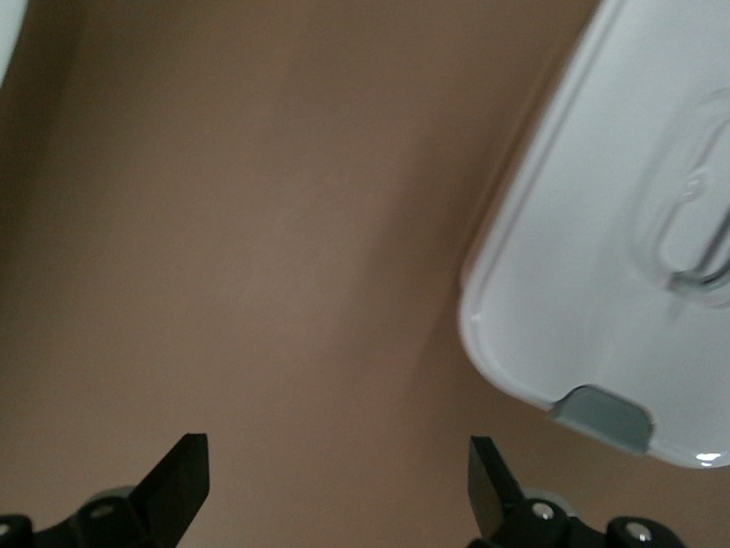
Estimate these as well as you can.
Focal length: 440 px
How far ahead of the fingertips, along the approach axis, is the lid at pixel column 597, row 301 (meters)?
approx. 0.114 meters

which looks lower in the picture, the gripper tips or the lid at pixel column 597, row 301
the gripper tips

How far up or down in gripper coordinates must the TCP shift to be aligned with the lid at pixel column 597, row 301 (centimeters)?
up by 3.8 centimeters

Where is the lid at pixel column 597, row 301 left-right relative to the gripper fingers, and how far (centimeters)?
right by 15.3 centimeters

